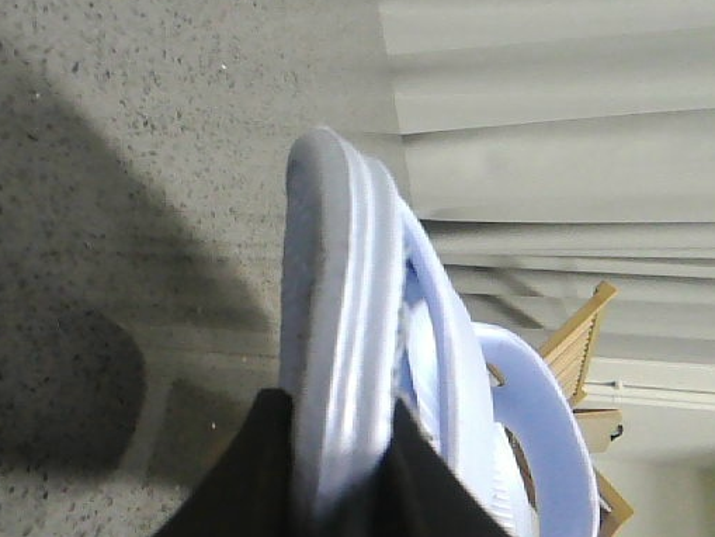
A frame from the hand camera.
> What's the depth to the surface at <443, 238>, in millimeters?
1068 mm
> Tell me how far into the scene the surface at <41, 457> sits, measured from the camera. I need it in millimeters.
198 mm
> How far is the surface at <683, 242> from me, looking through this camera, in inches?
38.1 in
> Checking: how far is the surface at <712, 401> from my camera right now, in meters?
1.396 m
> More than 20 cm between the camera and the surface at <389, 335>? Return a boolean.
False
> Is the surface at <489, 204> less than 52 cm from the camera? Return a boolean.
False
